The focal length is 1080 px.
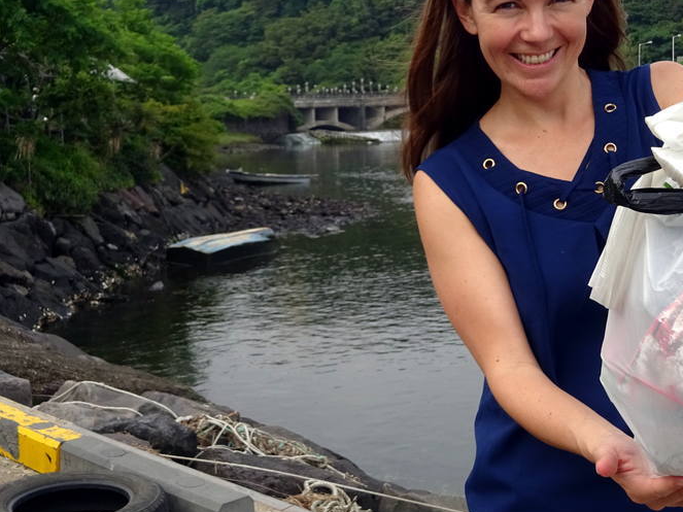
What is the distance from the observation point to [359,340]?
1723 cm

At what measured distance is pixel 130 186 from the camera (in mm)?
29052

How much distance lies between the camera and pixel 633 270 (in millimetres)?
1537

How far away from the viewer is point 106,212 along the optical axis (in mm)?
26185

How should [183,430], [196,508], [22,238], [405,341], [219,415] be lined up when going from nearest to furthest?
[196,508]
[183,430]
[219,415]
[405,341]
[22,238]

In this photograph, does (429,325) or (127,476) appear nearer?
(127,476)

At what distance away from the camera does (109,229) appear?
2511cm

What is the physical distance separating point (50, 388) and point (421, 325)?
9546mm

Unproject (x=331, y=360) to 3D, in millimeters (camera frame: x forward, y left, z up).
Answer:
(16058, 149, -1531)

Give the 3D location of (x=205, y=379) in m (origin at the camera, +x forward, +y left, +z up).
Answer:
(15.35, 1.90, -1.73)

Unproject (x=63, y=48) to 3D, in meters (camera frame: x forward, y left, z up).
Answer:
(23.68, 6.05, 4.51)

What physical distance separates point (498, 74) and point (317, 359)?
14468 mm

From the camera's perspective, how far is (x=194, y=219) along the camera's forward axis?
1213 inches

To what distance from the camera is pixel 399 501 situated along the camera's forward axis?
7527 millimetres

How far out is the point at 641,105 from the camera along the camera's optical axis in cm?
187

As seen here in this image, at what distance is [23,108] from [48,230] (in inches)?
171

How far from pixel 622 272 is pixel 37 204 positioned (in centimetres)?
2267

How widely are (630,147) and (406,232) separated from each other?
27244 mm

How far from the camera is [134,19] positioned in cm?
3970

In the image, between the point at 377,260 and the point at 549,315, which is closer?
the point at 549,315

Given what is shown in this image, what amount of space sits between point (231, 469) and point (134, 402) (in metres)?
1.44

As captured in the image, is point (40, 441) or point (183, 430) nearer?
point (40, 441)

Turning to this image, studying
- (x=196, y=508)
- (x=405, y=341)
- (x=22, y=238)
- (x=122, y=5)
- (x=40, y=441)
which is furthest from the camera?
(x=122, y=5)
